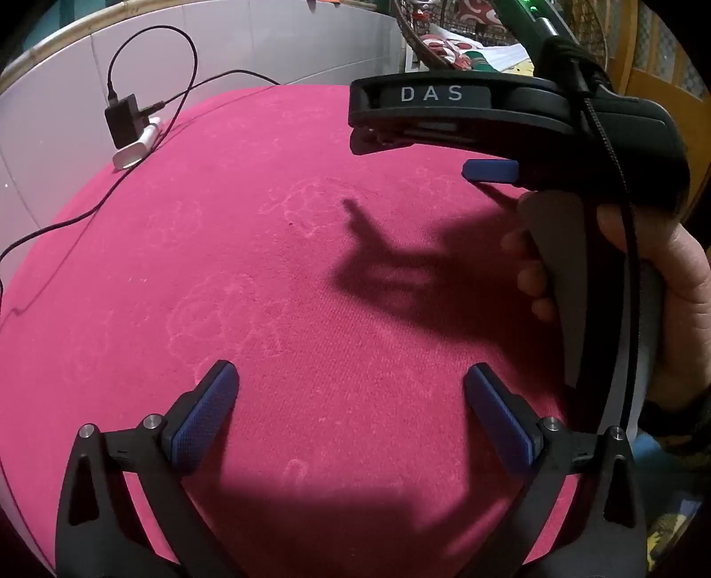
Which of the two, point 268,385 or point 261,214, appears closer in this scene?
point 268,385

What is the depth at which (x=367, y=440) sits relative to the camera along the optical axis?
99mm

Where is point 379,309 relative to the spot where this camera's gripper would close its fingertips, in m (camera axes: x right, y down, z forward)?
(0.014, -0.026, 0.003)

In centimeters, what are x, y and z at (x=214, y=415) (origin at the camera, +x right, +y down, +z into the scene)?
(-5.0, 4.5, 8.4)

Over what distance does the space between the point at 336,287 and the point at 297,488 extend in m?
0.098

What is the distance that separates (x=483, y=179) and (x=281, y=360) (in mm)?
196

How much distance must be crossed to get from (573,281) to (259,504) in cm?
15.3

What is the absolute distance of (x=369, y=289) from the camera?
0.461 ft

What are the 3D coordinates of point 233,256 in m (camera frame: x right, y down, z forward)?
(-0.071, -0.021, 0.153)

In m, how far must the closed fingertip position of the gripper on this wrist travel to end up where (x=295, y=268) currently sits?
0.059

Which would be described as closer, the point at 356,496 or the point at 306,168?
the point at 356,496

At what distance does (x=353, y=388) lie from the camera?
0.112 m

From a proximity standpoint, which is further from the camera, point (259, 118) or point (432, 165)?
point (259, 118)

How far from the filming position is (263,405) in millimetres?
106

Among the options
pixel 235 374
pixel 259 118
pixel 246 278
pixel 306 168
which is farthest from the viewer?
pixel 259 118

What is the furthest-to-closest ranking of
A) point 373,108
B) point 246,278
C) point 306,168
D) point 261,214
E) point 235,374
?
point 306,168, point 261,214, point 246,278, point 235,374, point 373,108

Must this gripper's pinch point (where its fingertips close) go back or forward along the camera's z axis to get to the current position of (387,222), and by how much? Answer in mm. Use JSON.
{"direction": "forward", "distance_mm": 39}

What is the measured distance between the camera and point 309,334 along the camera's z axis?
0.126 m

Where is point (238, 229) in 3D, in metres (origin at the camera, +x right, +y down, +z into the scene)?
(-0.074, -0.041, 0.166)

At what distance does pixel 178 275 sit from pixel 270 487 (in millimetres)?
129

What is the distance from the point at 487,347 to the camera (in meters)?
0.122

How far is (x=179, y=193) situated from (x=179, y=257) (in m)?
0.087

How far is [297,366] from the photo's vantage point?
4.61 inches

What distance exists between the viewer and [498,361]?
11.7cm

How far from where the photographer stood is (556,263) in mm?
89

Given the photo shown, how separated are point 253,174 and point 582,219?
226 millimetres

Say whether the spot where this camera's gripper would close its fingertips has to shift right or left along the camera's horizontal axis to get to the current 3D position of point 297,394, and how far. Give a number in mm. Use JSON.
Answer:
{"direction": "left", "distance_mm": 23}
